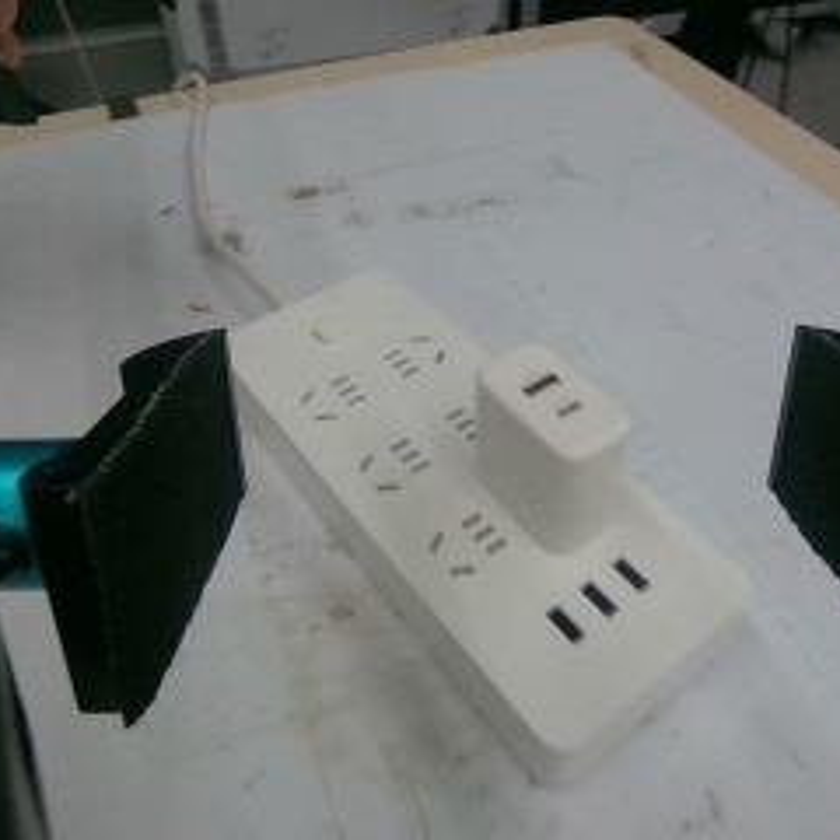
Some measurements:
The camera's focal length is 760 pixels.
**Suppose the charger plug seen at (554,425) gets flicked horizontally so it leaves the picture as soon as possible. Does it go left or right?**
right

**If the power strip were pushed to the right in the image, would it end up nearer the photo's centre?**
no

